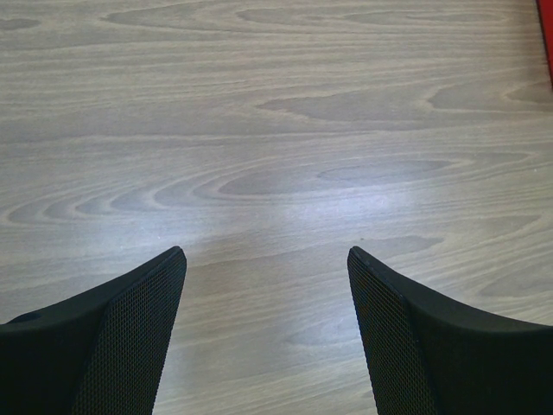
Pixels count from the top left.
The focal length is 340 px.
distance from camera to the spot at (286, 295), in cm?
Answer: 31.4
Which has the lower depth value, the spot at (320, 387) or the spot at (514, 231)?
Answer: spot at (320, 387)
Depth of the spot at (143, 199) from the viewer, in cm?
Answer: 29.4
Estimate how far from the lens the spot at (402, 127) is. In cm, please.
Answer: 35.7
